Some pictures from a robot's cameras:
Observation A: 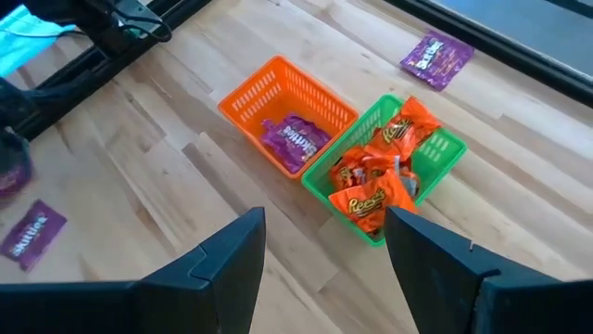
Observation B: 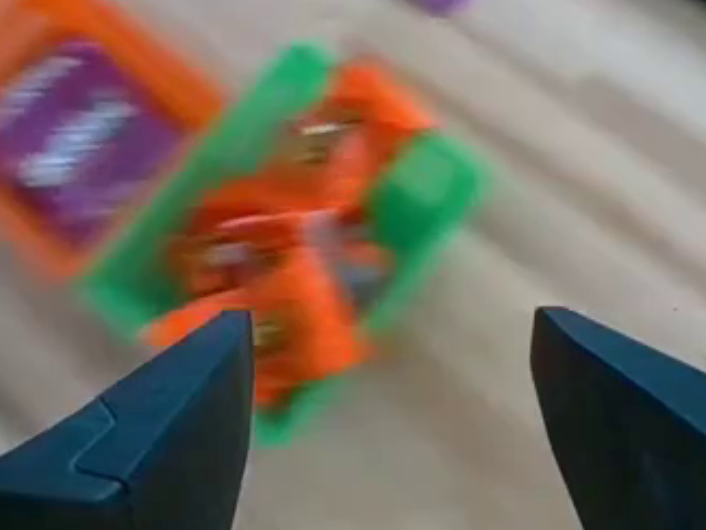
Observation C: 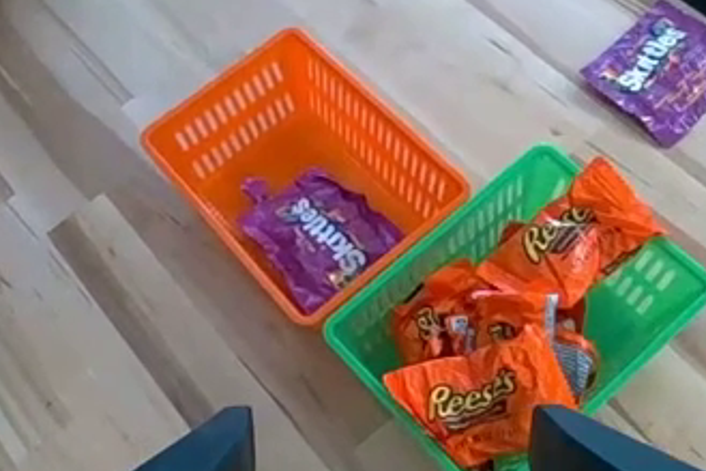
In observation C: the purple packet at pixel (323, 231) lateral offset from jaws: 2.2 cm to the left
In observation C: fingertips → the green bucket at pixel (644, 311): 29.6 cm
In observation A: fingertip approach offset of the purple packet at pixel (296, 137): 29.4 cm
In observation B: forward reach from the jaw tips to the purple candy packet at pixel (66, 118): 26.2 cm
